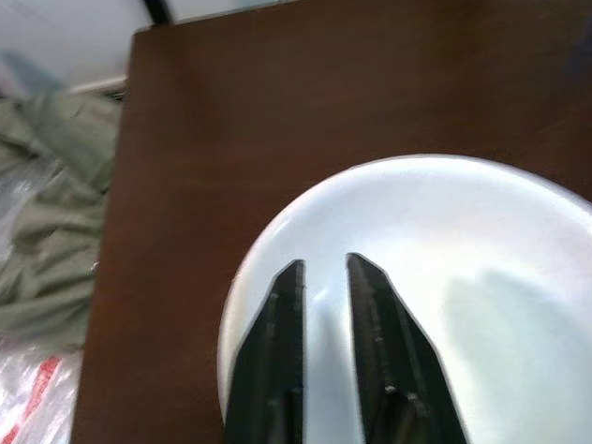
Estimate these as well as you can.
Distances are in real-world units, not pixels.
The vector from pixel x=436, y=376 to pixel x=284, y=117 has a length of 22.7cm.
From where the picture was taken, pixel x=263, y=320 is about 8.0cm away.
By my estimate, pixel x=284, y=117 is 26.9cm from the camera.
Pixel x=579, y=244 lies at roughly 13.3cm from the camera.
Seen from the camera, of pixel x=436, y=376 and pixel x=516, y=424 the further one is pixel x=516, y=424.
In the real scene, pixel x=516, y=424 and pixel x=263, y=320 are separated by 10.3cm, point to point.
